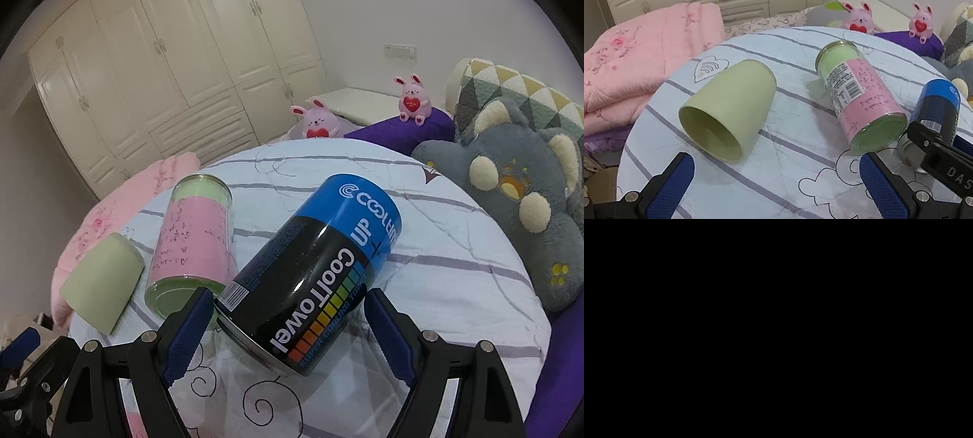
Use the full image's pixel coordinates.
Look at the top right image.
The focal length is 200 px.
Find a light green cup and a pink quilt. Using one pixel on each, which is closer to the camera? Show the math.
Light green cup: at (728, 115), depth ≈ 16.7 cm
Pink quilt: at (628, 71), depth ≈ 62.5 cm
Compare the depths: 16.7 < 62.5
Closer to the camera: light green cup
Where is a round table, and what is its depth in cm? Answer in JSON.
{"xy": [748, 207], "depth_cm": 16.6}
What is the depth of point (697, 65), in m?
0.334
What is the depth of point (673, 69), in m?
0.673
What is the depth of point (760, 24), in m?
1.448
